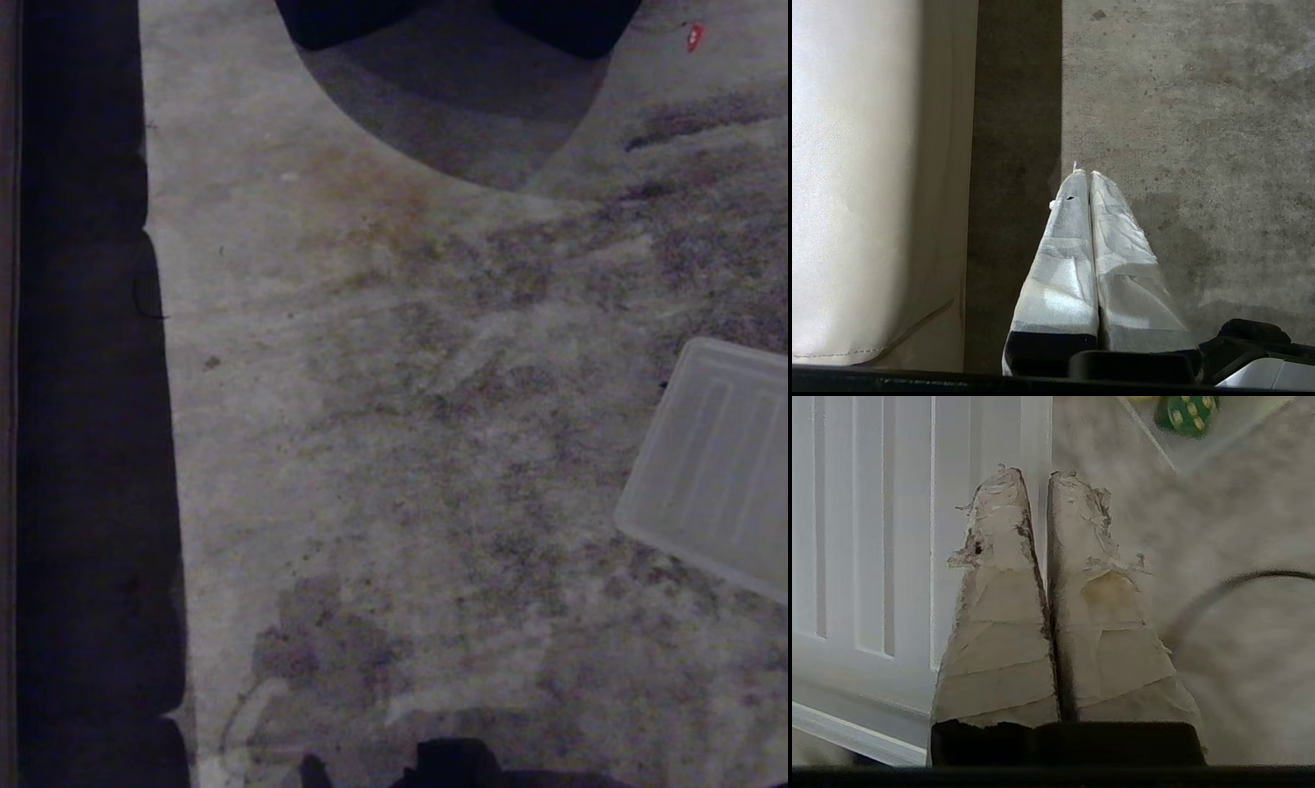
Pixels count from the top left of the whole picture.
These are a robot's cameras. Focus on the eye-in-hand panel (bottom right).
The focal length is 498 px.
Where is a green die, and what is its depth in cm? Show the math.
Pixel: (1185, 409)
Edges: (1158, 400), (1213, 417)
Size in pixels = √((1213 − 1158)² + (417 − 400)²) = 58 px
Real size ≈ 5.6 cm
Distance from the camera = focal length × real size ÷ size in pixels = 498 × 5.6 ÷ 58 = 48.1 cm
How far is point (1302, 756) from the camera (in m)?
0.606
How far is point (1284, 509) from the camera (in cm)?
55.0
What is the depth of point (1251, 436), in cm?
53.9
